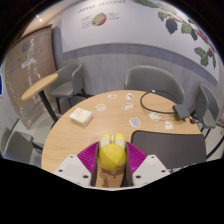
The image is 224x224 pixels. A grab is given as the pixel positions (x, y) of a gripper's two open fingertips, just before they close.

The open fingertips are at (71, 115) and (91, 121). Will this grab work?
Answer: Yes

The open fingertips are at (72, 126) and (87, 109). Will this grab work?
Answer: Yes

